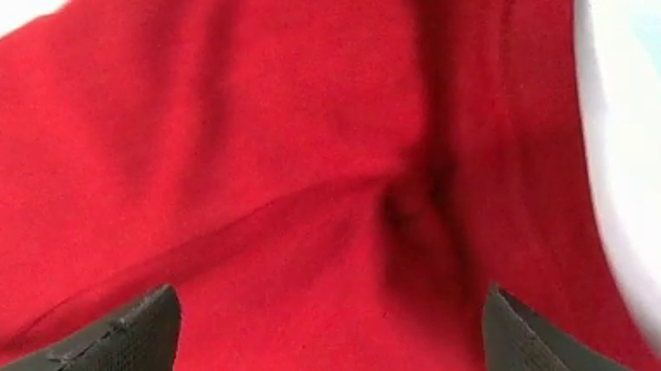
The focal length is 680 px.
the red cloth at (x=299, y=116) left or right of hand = Left.
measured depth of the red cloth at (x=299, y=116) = 21.6 centimeters.
